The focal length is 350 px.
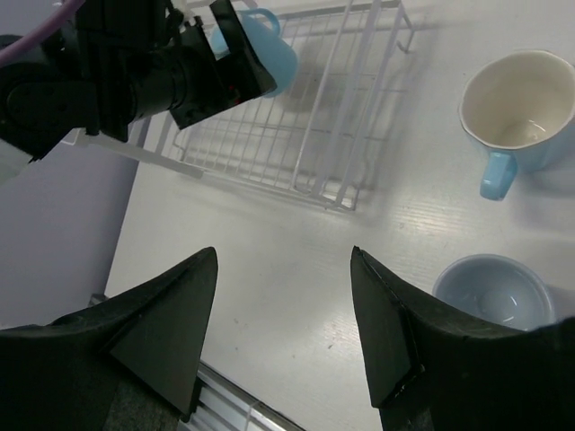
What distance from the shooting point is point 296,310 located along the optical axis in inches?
19.07

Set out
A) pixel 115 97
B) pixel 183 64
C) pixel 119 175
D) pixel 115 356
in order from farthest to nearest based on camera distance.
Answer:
pixel 119 175 → pixel 183 64 → pixel 115 97 → pixel 115 356

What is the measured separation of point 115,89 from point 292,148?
0.973 ft

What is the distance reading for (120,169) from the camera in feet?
2.591

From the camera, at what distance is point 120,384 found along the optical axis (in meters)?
0.070

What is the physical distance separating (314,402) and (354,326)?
11.2 centimetres

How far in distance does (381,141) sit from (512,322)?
0.253 metres

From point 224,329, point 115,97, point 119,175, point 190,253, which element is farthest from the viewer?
point 119,175

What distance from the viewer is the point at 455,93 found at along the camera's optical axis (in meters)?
0.414

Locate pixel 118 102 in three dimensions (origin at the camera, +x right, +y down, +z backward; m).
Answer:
(-0.144, -0.091, -0.286)

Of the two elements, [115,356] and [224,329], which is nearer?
[115,356]

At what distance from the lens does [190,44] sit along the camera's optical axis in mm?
342

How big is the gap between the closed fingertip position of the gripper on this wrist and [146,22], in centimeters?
22.3

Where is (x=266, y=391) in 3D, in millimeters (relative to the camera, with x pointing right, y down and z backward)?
(-39, 249, -488)

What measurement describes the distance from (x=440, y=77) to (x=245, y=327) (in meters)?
0.434

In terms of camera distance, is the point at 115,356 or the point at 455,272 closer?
the point at 115,356

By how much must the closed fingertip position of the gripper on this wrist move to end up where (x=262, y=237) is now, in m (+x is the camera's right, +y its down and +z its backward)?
(-0.043, 0.018, -0.392)

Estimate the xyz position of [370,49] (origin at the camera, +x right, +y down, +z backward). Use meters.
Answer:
(0.107, -0.230, -0.491)

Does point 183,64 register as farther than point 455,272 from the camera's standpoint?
Yes

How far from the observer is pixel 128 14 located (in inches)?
9.99

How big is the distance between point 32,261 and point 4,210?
0.112m

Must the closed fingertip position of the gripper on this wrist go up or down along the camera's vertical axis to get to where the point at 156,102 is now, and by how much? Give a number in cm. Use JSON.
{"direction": "up", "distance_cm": 11.6}

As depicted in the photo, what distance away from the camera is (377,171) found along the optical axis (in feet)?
1.485

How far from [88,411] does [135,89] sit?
0.274 metres

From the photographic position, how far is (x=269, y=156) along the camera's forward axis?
0.563 meters

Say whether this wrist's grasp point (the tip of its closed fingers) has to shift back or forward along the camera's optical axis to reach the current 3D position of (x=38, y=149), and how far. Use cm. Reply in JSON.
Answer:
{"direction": "forward", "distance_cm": 11.0}

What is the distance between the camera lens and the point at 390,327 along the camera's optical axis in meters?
0.085
